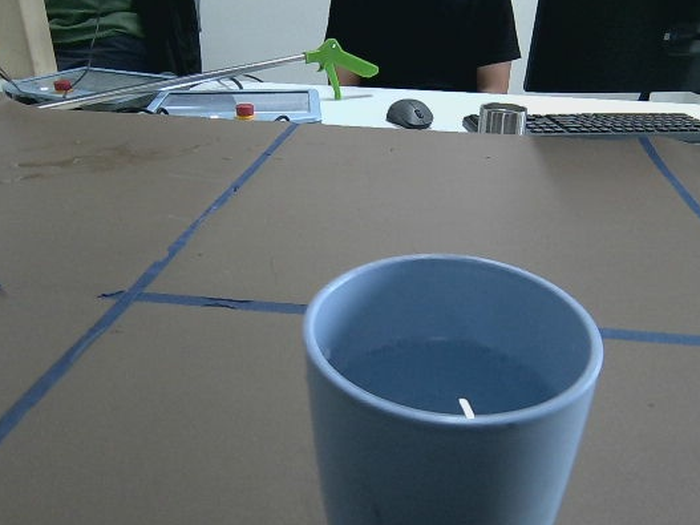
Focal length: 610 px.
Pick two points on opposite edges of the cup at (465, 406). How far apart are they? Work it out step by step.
True size ≈ 6.6 cm
Opposite edges: (311, 406), (589, 406)
Apparent size = 589 - 311 = 278 px
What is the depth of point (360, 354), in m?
0.19
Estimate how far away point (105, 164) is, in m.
0.59
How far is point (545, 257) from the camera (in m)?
0.44
